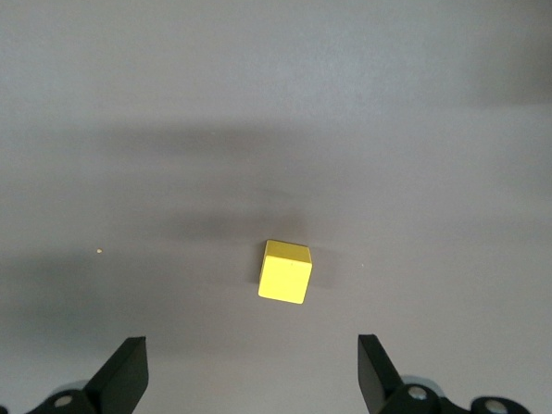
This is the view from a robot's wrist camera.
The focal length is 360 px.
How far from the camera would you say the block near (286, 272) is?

377 millimetres or so.

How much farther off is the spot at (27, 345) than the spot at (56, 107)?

The spot at (27, 345) is farther by 84 millimetres.

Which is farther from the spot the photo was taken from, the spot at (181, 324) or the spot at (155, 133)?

It would be the spot at (181, 324).

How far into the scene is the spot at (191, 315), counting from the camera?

Roughly 448 millimetres.

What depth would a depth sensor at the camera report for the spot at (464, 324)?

444 millimetres from the camera.

